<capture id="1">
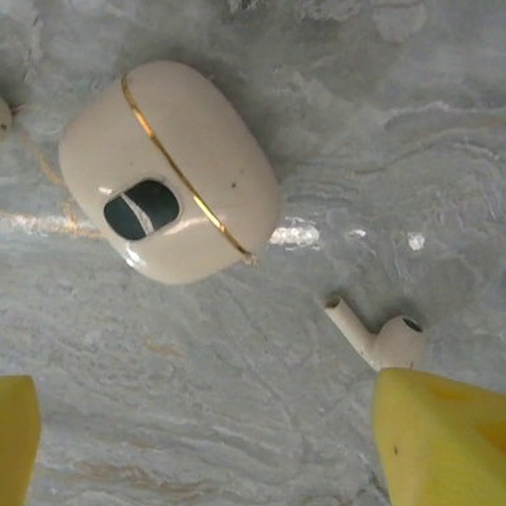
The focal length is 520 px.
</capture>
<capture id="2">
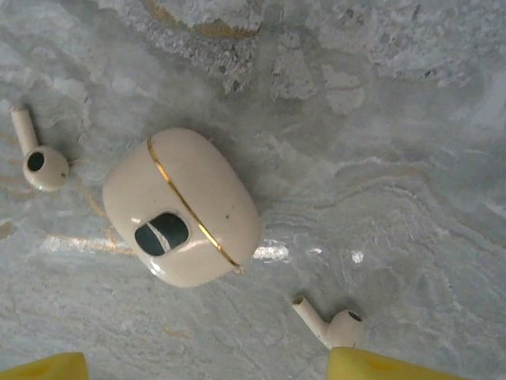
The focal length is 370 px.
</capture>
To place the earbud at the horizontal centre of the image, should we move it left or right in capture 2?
left

